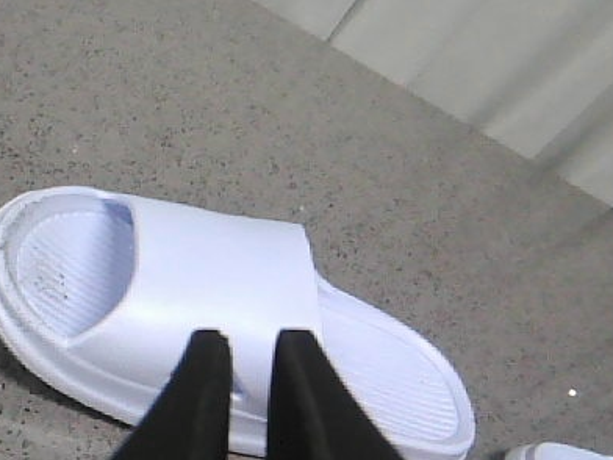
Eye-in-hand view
<question>Which side of the fingers is the slipper @ 100,282 on, and how far over? Report lengths in centimetres. Return JSON. Count left as positive.</question>
<answer>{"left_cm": 5.7}</answer>
<question>Depth estimate for the slipper @ 100,282, please. Report lengths in centimetres. Return JSON.</question>
<answer>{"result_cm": 29.8}</answer>
